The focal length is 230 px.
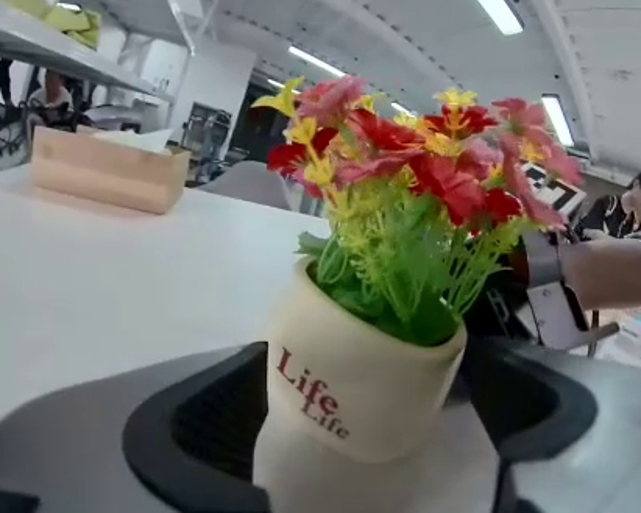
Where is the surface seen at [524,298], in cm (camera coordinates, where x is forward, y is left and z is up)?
(13.6, -15.1, -3.7)

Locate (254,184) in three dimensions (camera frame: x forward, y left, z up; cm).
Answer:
(112.2, 32.7, 34.2)

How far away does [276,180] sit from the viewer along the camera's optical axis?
113.9 cm

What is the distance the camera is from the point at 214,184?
105.4 centimetres

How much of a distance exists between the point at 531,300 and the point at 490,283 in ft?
0.12

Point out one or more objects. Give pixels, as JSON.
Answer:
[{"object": "cream flower pot", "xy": [357, 375]}]

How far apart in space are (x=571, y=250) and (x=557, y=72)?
3214 mm

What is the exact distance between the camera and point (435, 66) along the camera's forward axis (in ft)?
8.09

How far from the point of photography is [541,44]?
1.07 metres

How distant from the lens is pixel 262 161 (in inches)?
70.14

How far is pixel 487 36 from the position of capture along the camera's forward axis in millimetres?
1439

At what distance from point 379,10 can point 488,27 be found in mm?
1293

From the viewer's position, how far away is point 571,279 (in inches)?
4.68

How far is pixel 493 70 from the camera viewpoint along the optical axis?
191.5cm

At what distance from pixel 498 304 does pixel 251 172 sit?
45.73 inches

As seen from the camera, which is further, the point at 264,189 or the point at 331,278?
the point at 264,189
